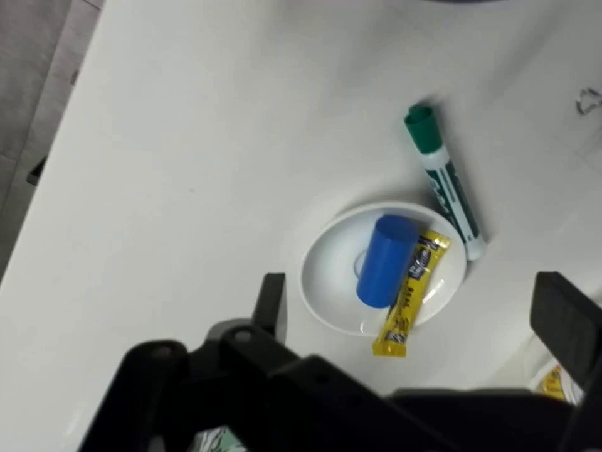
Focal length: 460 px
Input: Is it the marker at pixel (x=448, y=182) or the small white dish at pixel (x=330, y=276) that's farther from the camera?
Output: small white dish
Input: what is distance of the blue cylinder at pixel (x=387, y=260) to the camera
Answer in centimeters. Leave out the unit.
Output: 29.9
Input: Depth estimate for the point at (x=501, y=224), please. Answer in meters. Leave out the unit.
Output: 0.327
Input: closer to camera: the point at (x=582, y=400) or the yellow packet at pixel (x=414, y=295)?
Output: point at (x=582, y=400)
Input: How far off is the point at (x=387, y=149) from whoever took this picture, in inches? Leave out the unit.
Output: 11.5
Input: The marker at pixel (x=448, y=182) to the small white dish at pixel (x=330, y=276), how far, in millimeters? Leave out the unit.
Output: 114
